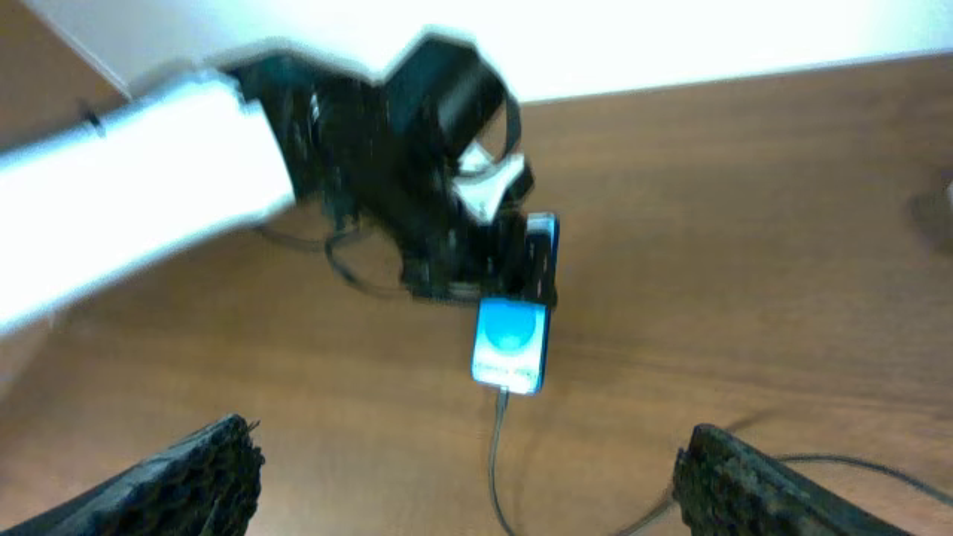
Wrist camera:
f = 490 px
I need to move sideways to line up with the phone near (511, 340), and the move is 3 centimetres right.
The phone near (511, 340) lies ahead of the gripper tips, along the gripper axis, by 29 centimetres.
